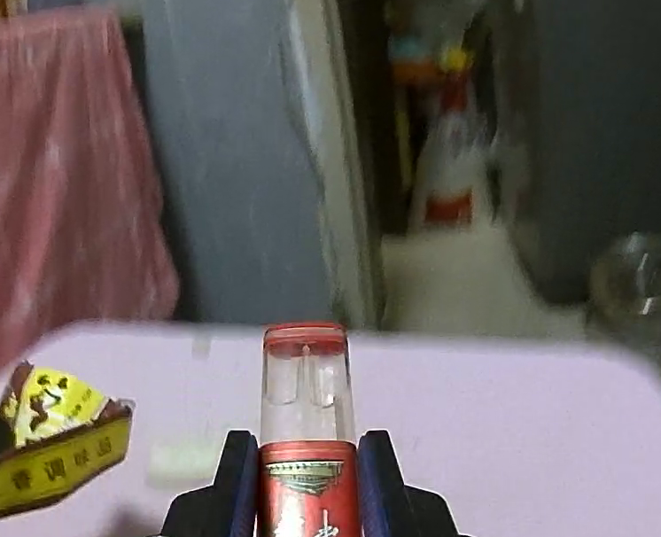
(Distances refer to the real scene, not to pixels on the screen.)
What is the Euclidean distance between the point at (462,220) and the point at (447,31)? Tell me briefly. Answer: About 2.1 ft, straight-line.
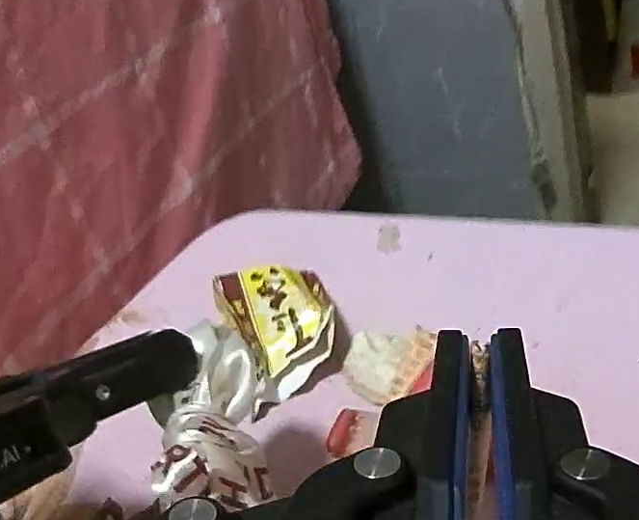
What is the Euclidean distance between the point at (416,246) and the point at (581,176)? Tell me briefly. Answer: About 1.9 ft, straight-line.
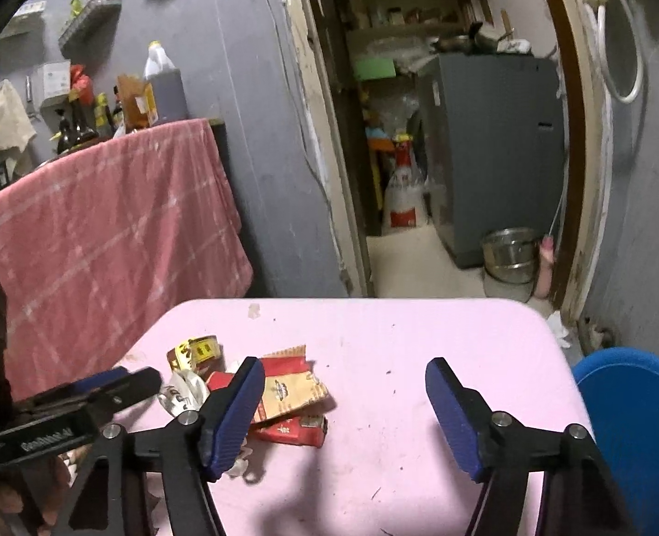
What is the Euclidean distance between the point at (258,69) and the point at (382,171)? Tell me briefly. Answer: About 3.5 ft, straight-line.
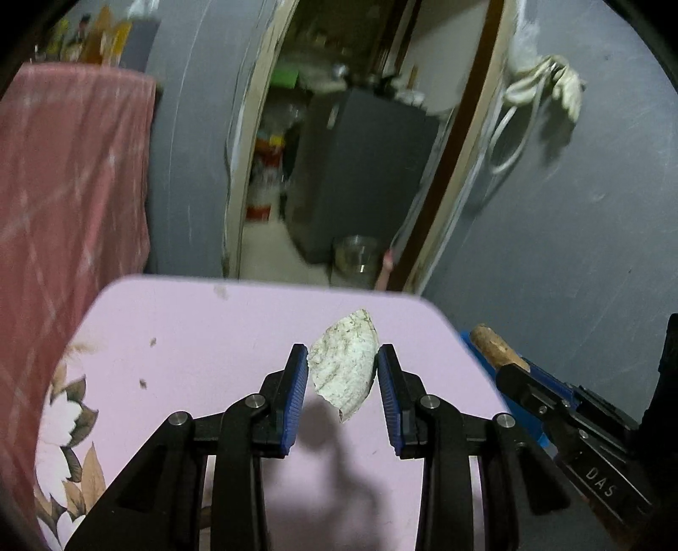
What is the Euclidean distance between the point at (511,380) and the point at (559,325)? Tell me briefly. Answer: About 2.4 ft, straight-line.
